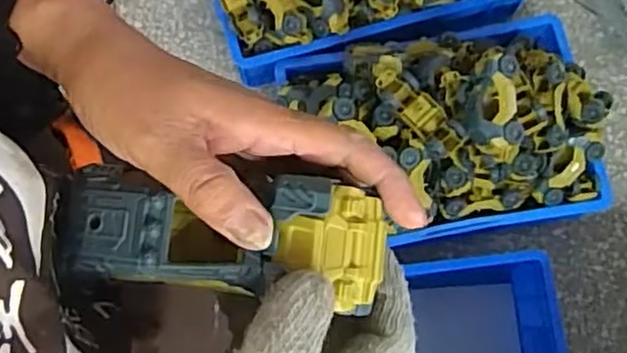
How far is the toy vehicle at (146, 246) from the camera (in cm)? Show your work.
Opposite edges: (70, 203), (385, 252)
Actual span ≈ 14.6 cm
Apparent span = √((385 − 70)² + (252 − 203)²) = 319 px
Focal length ≈ 670 px
Distance = focal length × actual span ÷ apparent span = 670 × 14.6 ÷ 319 = 30.7 cm
